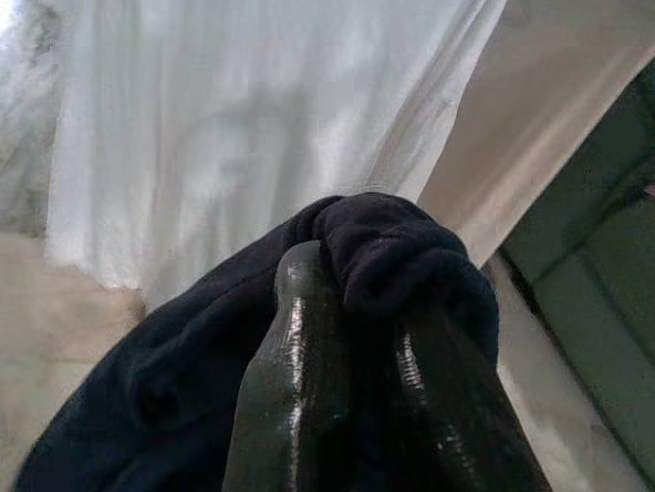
Prompt: What is the depth value of point column 627, row 331 (inches)?
Response: 33.6 inches

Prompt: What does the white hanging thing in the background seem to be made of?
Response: It seems to be made of thin woven fabric.

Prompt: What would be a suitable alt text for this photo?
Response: A gripper's view of dark fabric bunched up in front of a white curtain-like cloth.

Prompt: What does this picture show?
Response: Two dark, shiny gripper fingers are at a bunched-up dark cloth, with pale hanging fabric behind it.

Prompt: What distance is point column 100, row 185 from the camera at (inches)?
Response: 25.1 inches

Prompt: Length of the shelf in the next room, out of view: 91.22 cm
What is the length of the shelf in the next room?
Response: The shelf in the next room is 91.22 cm long.

